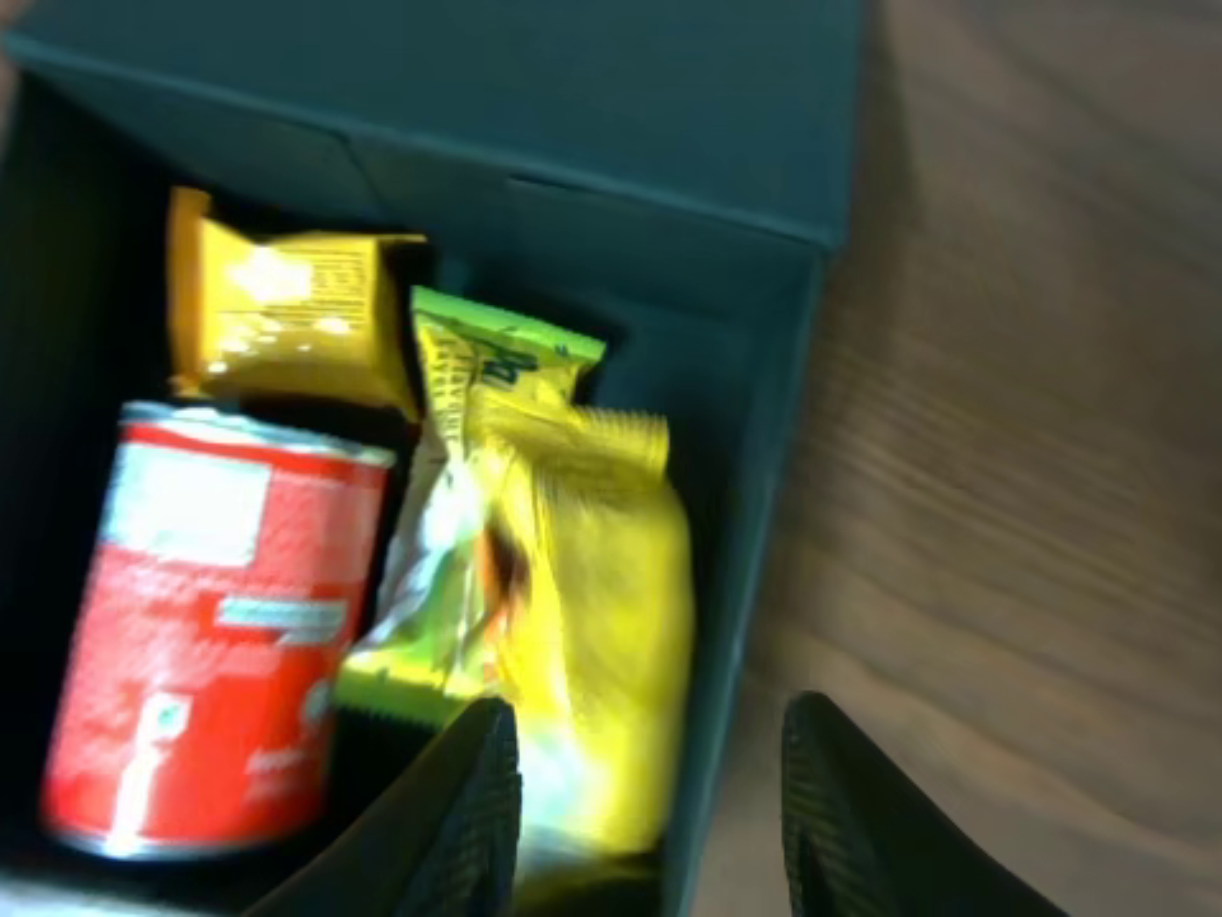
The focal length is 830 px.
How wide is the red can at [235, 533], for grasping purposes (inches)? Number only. 2.3
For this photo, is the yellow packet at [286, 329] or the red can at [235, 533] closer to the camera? red can
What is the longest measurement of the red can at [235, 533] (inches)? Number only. 4.0
